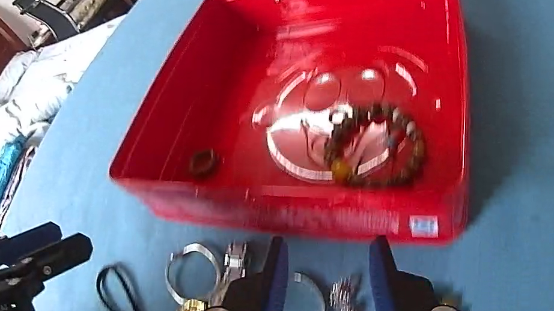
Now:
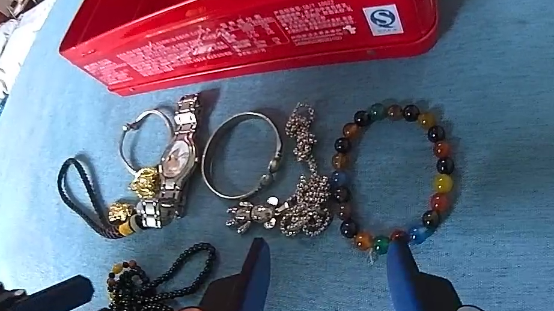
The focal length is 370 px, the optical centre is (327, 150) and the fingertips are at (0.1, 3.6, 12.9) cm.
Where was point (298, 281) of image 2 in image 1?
out of view
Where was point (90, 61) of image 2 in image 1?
[142, 195]
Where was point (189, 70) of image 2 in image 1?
[240, 223]
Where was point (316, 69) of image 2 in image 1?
[358, 244]
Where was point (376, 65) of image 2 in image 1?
[411, 248]
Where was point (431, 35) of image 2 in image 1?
[459, 231]
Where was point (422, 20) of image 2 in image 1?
[455, 223]
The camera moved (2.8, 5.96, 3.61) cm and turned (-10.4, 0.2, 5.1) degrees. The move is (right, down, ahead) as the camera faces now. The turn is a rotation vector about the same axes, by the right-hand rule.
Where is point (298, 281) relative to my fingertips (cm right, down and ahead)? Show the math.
In image 1: out of view, so can't triangulate
Estimated depth ≈ 15.6 cm
Right of the camera ≈ -1.3 cm
Down from the camera ≈ 5.8 cm
Offset = (right, down, depth) - fingertips = (-1.3, 5.8, 15.6) - (0.1, 3.6, 12.9) = (-1.4, 2.2, 2.7) cm
Would closing now pinch that exact spot? no
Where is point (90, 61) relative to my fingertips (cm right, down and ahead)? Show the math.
In image 1: (142, 195)
Lens distortion: too large to triangulate
Estimated depth ≈ 20.9 cm
Right of the camera ≈ -16.2 cm
Down from the camera ≈ -6.1 cm
Offset = (right, down, depth) - fingertips = (-16.2, -6.1, 20.9) - (0.1, 3.6, 12.9) = (-16.3, -9.7, 8.0) cm
Would closing now pinch that exact spot? no
